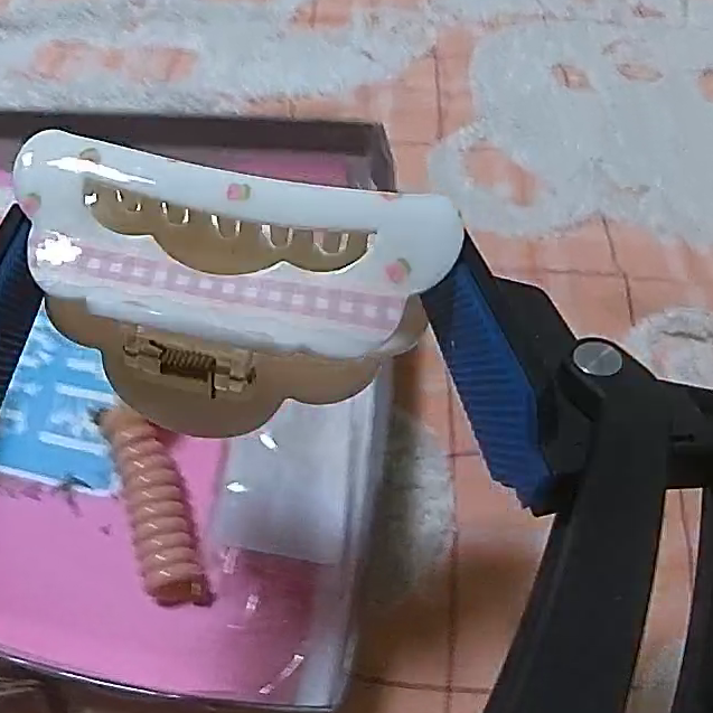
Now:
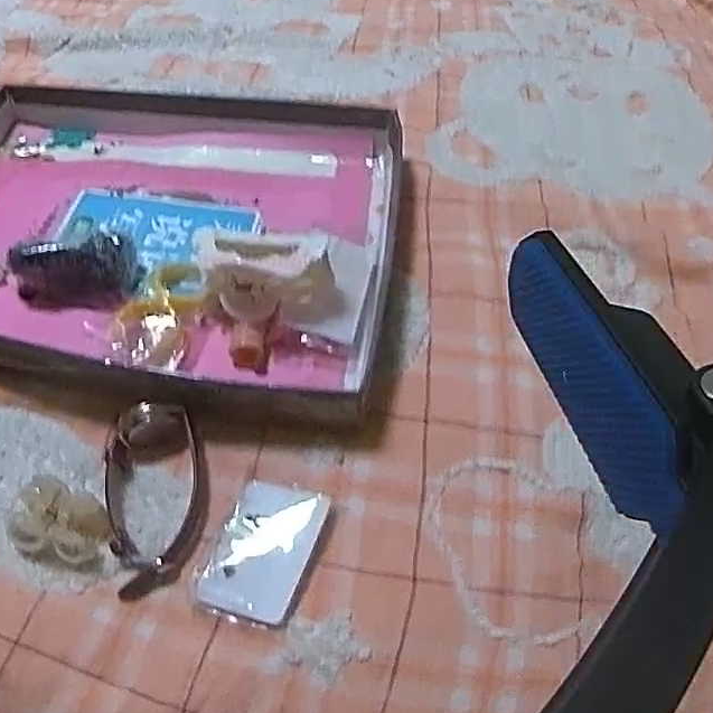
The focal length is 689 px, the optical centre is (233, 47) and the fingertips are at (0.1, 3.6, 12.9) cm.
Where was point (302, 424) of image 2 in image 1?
out of view
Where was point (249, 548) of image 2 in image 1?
out of view
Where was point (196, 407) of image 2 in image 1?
[62, 685]
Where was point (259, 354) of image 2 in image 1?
[188, 586]
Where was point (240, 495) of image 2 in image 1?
out of view
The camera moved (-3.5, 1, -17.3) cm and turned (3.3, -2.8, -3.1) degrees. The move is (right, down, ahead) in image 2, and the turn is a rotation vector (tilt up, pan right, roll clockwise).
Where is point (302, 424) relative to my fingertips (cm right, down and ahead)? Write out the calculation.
In image 1: out of view, so can't triangulate
Depth by eye ≈ 28.6 cm
Right of the camera ≈ 3.3 cm
Down from the camera ≈ 17.6 cm
Offset = (right, down, depth) - fingertips = (3.3, 17.6, 28.6) - (0.1, 3.6, 12.9) = (3.2, 14.0, 15.7) cm
Between the fingers? no
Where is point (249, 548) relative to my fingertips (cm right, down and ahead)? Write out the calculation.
In image 1: out of view, so can't triangulate
Depth by eye ≈ 23.2 cm
Right of the camera ≈ 0.7 cm
Down from the camera ≈ 21.0 cm
Offset = (right, down, depth) - fingertips = (0.7, 21.0, 23.2) - (0.1, 3.6, 12.9) = (0.6, 17.4, 10.3) cm
Between the fingers? no
